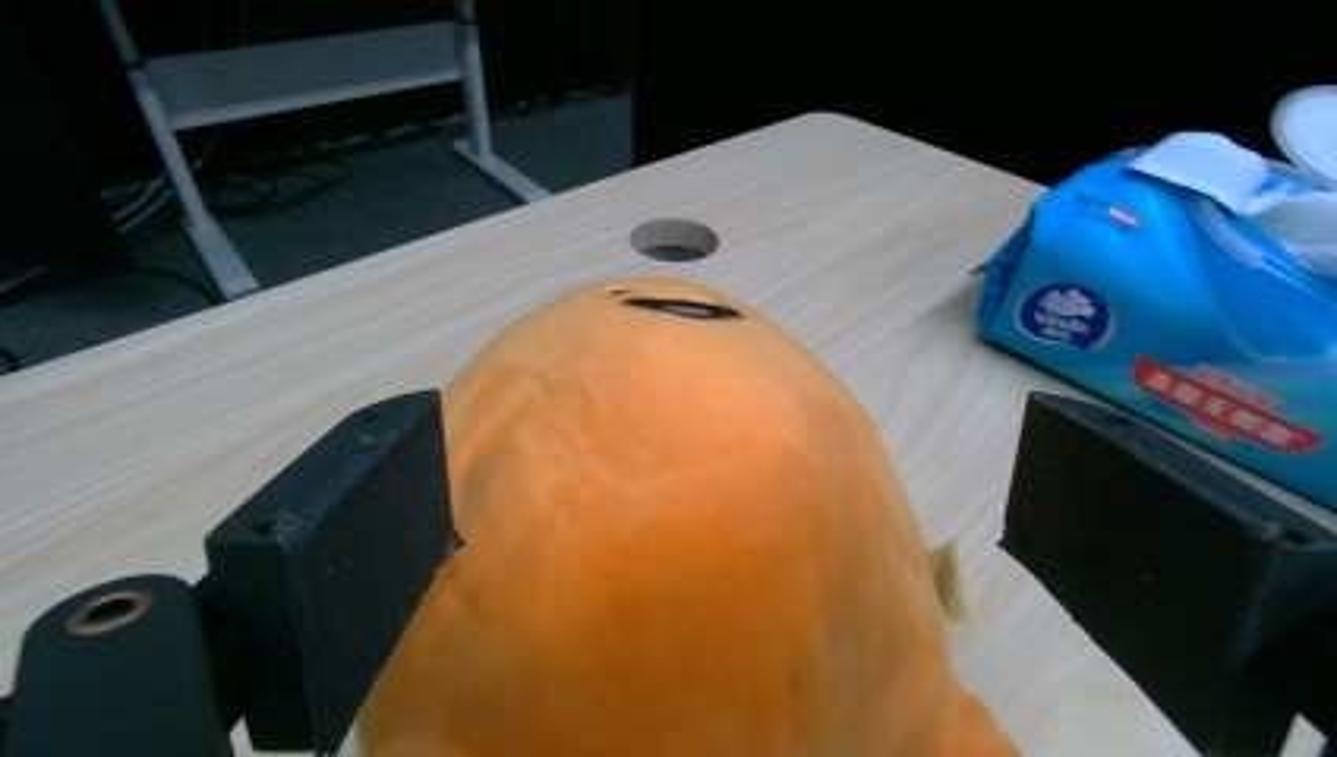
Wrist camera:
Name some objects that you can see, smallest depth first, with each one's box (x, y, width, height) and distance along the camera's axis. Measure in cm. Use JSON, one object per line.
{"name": "blue wet wipes pack", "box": [978, 148, 359, 363], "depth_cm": 25.7}
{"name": "white metal stand", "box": [98, 0, 451, 300], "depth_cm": 150.3}

